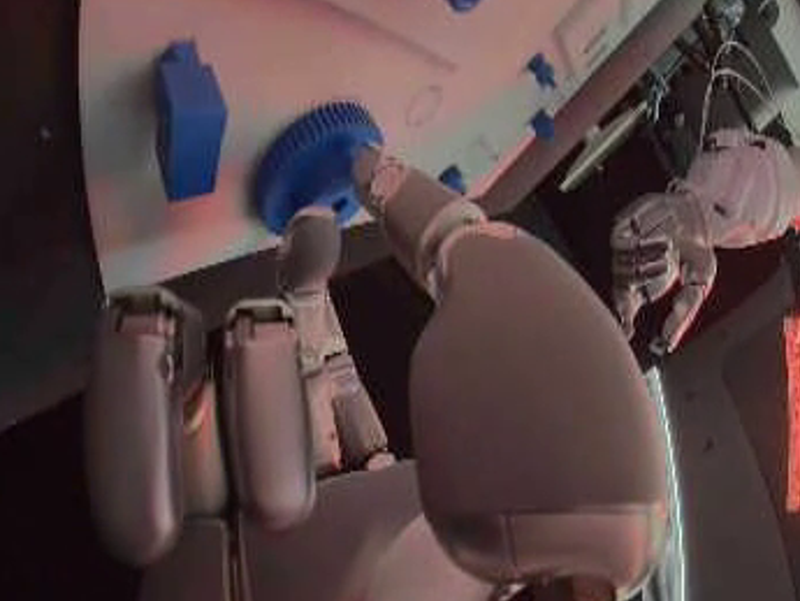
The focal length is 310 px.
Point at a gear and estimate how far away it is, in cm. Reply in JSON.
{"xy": [321, 156], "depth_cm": 11.1}
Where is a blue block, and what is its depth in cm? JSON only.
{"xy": [191, 114], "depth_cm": 5.1}
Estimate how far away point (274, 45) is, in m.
0.07
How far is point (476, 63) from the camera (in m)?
0.14
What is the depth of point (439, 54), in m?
0.12
